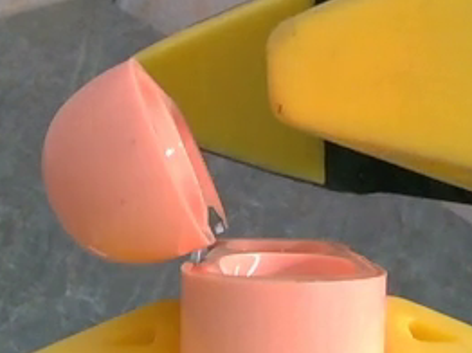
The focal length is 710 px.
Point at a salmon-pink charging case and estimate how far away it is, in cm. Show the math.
Pixel: (128, 184)
Endpoints: (80, 88), (166, 260)
Size in pixels = sqrt((166 - 80)**2 + (260 - 88)**2) = 192 px
Physical size ~ 1.9 cm
Depth = focal length * physical size / size in pixels = 710 * 1.9 / 192 = 7.0 cm
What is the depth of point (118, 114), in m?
0.067
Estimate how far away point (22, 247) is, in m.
0.479
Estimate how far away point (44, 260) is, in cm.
47.6
